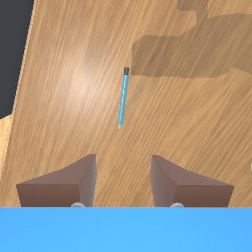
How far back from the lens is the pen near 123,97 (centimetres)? approximately 36.9 cm
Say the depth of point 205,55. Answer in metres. approximately 0.353 m
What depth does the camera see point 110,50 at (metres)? approximately 0.345 m
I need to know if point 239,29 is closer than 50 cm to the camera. yes
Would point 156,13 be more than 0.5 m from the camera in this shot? no
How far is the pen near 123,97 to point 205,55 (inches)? approximately 7.4 in
